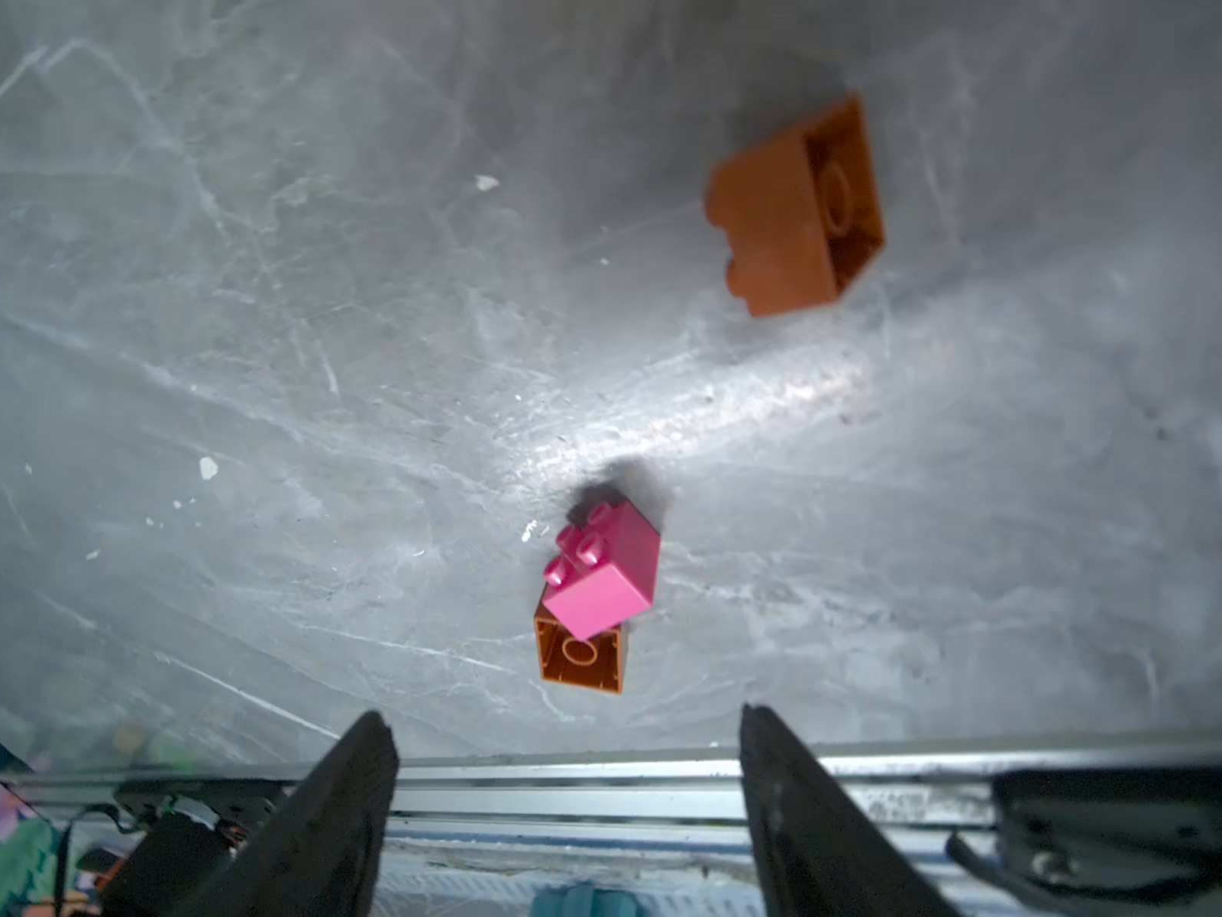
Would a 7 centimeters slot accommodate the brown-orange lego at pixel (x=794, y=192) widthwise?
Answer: yep
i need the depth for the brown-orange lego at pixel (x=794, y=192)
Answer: 99 millimeters
